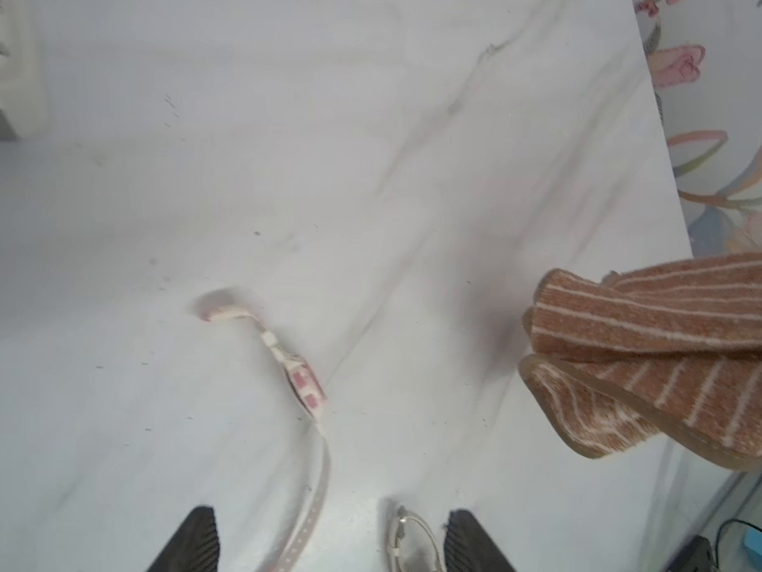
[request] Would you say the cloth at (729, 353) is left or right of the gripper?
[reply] To bring the tool in line with the cloth at (729, 353), nudge it right.
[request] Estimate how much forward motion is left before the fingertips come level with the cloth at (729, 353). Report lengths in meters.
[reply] The along-axis distance from the fingertips to the cloth at (729, 353) works out to 0.096 meters.
